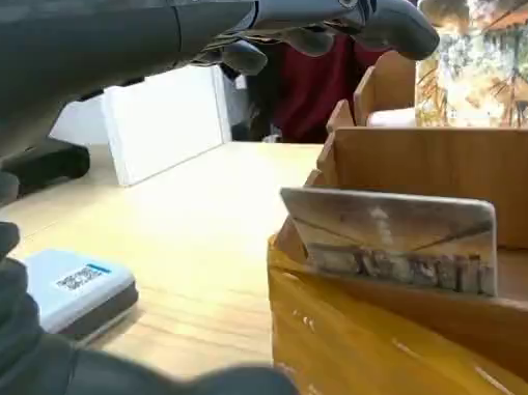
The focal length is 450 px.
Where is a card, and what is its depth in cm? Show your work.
Position in the image: (414, 240)
Opposite edges: (299, 233), (495, 248)
Apparent size = √((495 − 299)² + (248 − 233)²) = 197 px
Real size ≈ 5.0 cm
Depth = focal length × real size ÷ apparent size = 450 × 5.0 ÷ 197 = 11.4 cm
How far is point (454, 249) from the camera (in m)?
0.102
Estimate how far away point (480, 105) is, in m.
0.192
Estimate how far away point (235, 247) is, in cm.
32.5
